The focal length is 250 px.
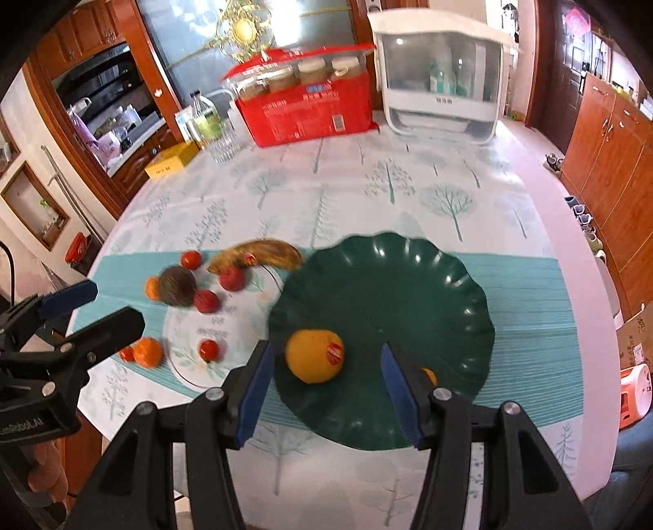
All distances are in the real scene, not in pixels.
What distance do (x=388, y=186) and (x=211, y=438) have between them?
1.346ft

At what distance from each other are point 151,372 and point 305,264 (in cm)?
28.3

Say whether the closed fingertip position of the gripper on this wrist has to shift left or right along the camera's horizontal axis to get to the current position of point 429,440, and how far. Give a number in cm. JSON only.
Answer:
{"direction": "right", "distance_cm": 3.1}

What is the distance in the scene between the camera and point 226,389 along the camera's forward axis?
0.08 metres

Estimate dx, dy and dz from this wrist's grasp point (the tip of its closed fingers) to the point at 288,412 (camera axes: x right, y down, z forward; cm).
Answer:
(-4.3, 10.5, 10.8)

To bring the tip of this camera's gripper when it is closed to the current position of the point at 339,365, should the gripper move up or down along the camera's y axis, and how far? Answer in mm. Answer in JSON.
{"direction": "down", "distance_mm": 43}

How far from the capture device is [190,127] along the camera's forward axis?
0.59 meters

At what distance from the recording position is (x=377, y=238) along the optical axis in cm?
30.1

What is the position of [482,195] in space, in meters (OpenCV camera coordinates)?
(0.261, -0.142, 0.344)

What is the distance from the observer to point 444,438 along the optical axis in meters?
0.06

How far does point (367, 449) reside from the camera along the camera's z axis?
0.18m

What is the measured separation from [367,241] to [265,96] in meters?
0.39

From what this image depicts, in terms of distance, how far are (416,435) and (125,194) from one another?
1.75 metres

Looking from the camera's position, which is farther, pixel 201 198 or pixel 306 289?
pixel 201 198

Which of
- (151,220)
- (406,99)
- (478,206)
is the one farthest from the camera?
(151,220)

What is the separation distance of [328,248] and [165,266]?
31.3cm

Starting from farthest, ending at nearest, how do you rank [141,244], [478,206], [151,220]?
[151,220] → [141,244] → [478,206]

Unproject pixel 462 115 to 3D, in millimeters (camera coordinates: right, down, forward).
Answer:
(273, -332, 367)

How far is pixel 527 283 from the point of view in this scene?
25.5cm

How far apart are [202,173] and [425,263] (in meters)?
0.58

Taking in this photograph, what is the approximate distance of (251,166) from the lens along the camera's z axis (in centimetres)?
50.5

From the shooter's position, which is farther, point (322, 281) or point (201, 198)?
point (201, 198)

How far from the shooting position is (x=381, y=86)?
0.39m

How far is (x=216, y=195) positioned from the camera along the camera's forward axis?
18.55 inches

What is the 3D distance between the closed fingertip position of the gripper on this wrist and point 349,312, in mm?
149

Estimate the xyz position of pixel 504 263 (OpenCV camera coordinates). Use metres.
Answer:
(0.240, -0.022, 0.276)

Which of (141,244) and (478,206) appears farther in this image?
(141,244)
